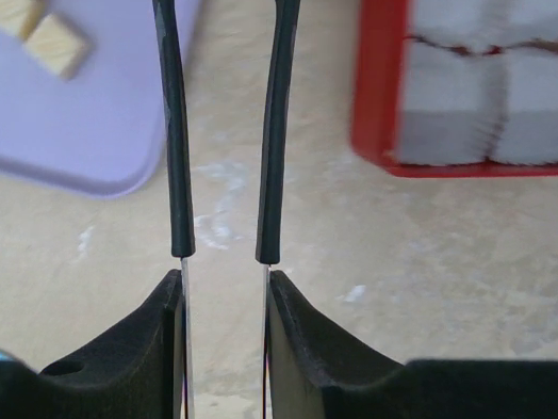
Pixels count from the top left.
**Question:** Say whether the surface at x=232, y=161 is located less than 0.65 metres from the camera that shot this.
**Answer:** Yes.

**Question:** The red box @ x=374, y=75 closer than 0.6 metres to the lens?
**Answer:** Yes.

**Question:** I'm wondering how far the surface at x=525, y=105 is from the surface at x=77, y=115. Answer in a sentence.
**Answer:** The distance of the surface at x=77, y=115 from the surface at x=525, y=105 is about 0.265 metres.

